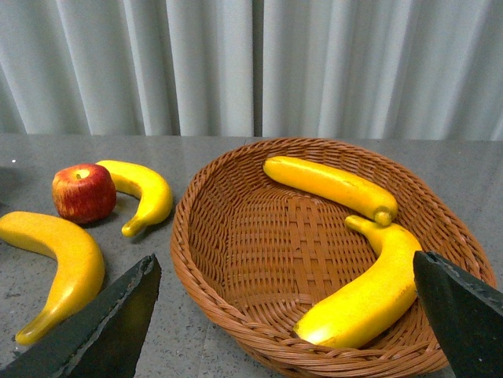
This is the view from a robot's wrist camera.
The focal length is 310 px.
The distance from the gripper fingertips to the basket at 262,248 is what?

8.9 in

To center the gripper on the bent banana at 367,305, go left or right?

right

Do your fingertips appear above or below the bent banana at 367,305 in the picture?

above

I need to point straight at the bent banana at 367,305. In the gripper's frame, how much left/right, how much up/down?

right by 2.9 in, then down by 4.3 in

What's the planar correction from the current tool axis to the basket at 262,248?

right by 0.1 in, then down by 5.6 in

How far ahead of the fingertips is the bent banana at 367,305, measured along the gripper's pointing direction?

3.0 in

